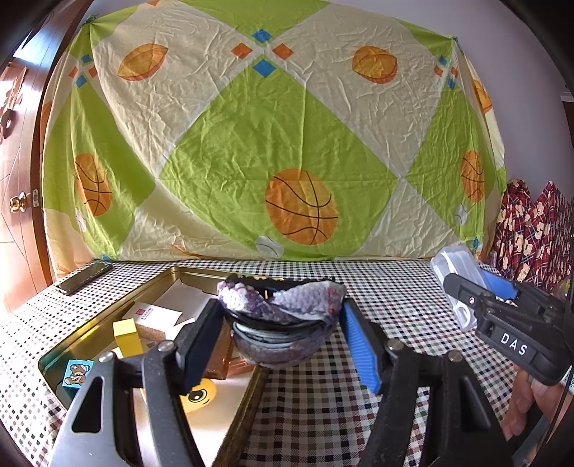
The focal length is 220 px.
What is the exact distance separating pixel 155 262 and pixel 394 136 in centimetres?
64.8

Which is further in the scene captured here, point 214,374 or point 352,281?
point 352,281

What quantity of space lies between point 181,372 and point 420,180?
583 mm

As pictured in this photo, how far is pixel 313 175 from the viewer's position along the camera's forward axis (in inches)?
16.87

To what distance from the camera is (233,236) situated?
1.556 ft

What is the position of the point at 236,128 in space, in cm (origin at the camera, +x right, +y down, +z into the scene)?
(-8.8, -23.2, 38.6)

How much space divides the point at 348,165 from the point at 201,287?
14.76 inches

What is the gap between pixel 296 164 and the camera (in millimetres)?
419

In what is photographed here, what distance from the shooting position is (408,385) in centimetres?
5.2

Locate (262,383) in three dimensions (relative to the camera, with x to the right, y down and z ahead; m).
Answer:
(-0.016, 0.123, 0.169)

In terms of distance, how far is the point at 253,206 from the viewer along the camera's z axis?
437mm

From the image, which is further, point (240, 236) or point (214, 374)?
point (240, 236)

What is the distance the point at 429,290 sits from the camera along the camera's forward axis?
364 mm

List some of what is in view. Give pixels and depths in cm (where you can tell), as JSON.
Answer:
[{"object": "gold tin tray", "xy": [108, 313], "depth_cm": 19.7}, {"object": "black phone", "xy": [84, 277]}, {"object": "wooden door", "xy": [18, 180]}, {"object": "dark purple speckled bowl", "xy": [283, 316], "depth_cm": 10.1}, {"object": "red patterned cloth", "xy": [531, 234]}, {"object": "basketball-print sheet", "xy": [273, 144], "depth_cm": 40.2}]

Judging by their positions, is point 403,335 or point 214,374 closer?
point 214,374

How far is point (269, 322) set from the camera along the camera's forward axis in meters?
0.099

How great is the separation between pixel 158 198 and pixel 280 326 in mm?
456

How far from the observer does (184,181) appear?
0.414m
